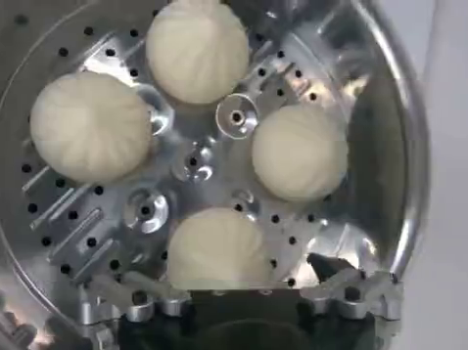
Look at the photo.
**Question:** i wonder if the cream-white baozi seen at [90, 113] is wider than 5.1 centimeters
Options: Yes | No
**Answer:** Yes

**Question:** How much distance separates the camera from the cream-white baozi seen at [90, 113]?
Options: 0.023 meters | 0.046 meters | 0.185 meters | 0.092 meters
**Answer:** 0.185 meters

